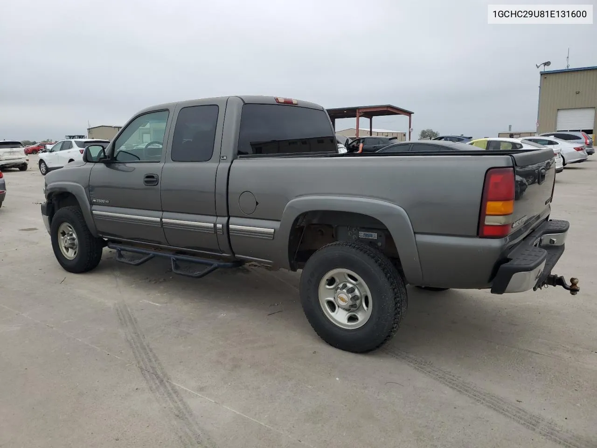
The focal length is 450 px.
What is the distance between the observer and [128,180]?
15.4ft

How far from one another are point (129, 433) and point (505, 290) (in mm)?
2421

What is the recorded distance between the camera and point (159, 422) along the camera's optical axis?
2648 millimetres

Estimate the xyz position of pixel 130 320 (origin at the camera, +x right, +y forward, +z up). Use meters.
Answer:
(-1.55, 4.14, -0.89)

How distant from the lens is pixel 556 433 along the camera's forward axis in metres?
2.49

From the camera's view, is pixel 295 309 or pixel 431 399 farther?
pixel 295 309

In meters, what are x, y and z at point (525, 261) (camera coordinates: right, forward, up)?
(1.46, 2.90, -0.24)

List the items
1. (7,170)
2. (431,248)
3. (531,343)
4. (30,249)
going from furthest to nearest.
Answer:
(7,170), (30,249), (531,343), (431,248)

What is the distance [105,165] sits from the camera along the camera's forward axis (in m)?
4.97

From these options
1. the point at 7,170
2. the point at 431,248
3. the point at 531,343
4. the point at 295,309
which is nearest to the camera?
the point at 431,248

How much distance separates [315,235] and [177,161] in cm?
152

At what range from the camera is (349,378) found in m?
3.12

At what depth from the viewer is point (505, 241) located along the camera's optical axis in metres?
2.83

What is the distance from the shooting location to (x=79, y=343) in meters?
3.68

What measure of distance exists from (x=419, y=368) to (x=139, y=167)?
3273mm

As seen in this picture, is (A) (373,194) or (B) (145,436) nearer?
(B) (145,436)

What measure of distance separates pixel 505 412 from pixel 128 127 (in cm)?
435

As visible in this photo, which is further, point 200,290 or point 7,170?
point 7,170

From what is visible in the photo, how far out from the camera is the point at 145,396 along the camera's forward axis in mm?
2908

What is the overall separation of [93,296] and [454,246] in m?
3.75

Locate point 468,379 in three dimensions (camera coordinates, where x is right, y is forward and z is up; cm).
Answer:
(116, 309, -106)

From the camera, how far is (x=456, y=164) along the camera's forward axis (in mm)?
2836

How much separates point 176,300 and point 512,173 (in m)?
3.39
